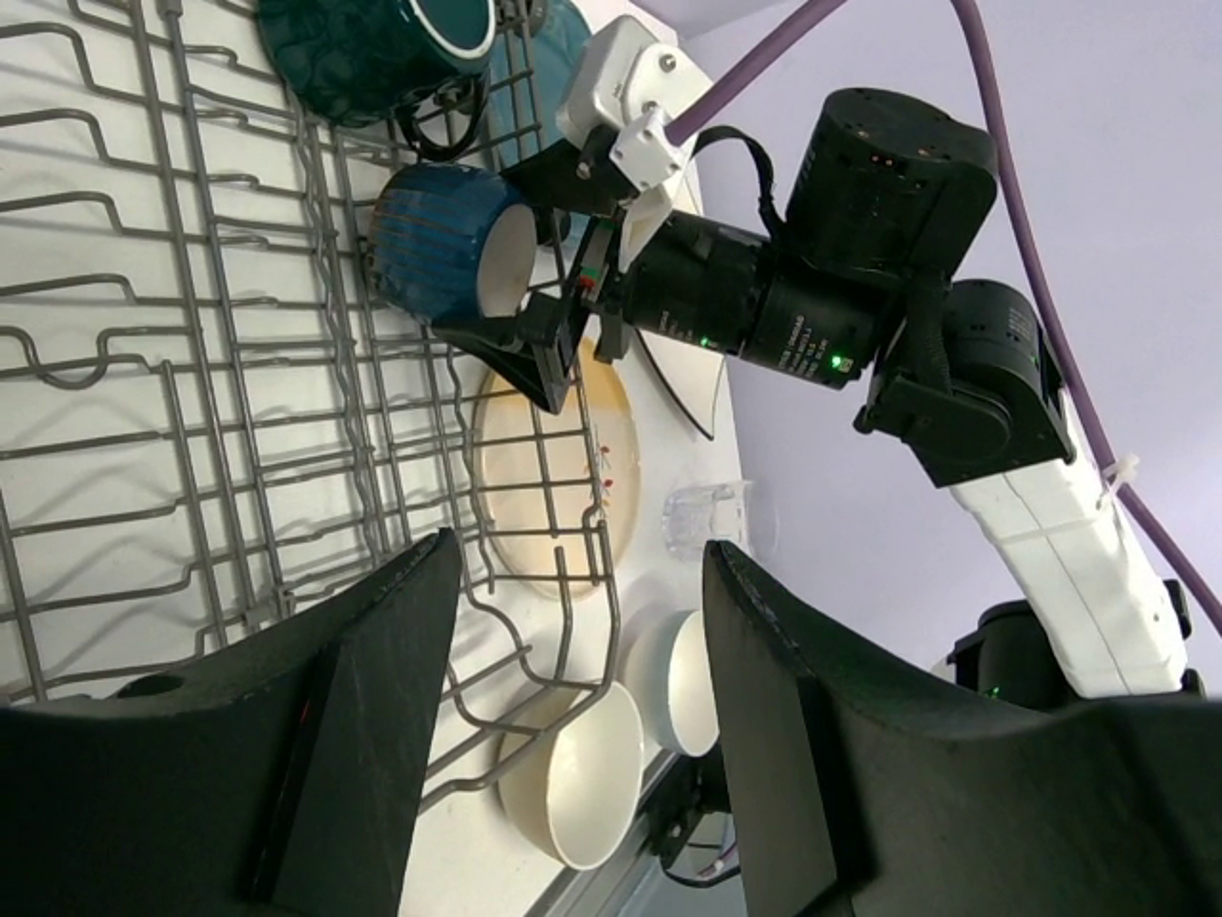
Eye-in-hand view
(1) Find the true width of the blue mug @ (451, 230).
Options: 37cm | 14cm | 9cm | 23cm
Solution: 9cm
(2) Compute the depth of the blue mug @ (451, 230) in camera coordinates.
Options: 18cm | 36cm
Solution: 36cm
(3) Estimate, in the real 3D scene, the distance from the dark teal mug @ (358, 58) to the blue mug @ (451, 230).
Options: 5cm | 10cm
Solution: 10cm
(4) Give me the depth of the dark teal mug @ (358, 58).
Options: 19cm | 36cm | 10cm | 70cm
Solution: 36cm
